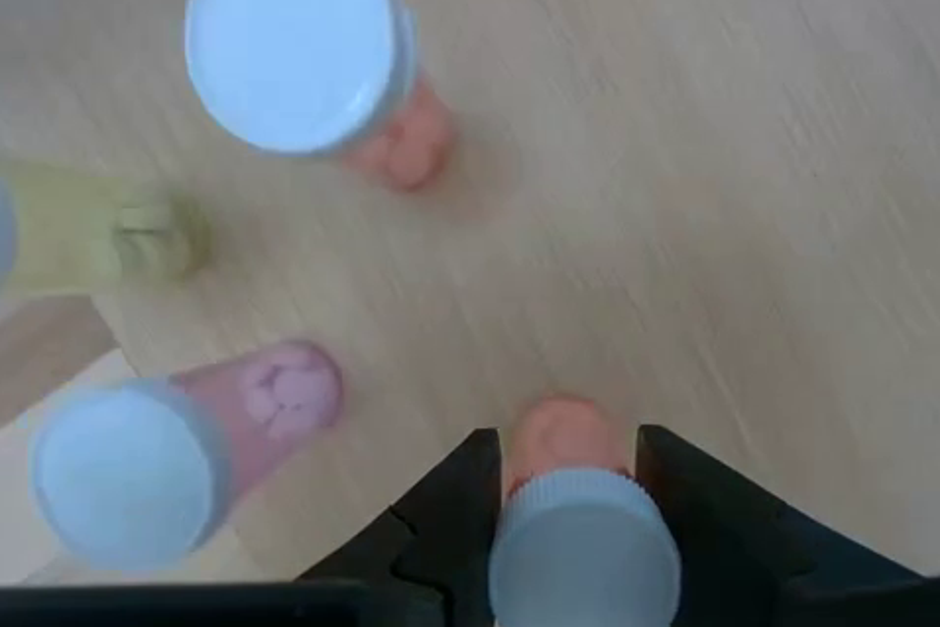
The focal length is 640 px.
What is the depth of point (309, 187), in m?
0.134
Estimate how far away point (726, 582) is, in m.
0.068
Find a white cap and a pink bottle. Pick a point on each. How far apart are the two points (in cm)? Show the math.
White cap: at (585, 555), depth ≈ 7.5 cm
Pink bottle: at (156, 451), depth ≈ 8.2 cm
Offset in the image plane ≈ 5.5 cm
Depth offset = 8.2 - 7.5 = 0.7 cm
Straight-line distance = sqrt(offset in the image plane^2 + depth offset^2) = sqrt(5.5^2 + 0.7^2) = 5.5 cm
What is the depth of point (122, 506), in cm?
8.1
